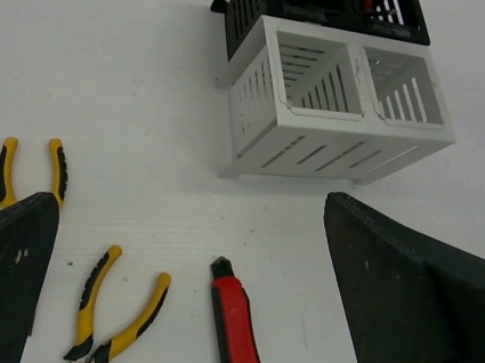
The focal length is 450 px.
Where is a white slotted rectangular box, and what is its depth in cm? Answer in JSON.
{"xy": [378, 114], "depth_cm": 38.0}
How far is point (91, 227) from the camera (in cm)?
39.6
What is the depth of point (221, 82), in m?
0.500
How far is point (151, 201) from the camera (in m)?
0.423
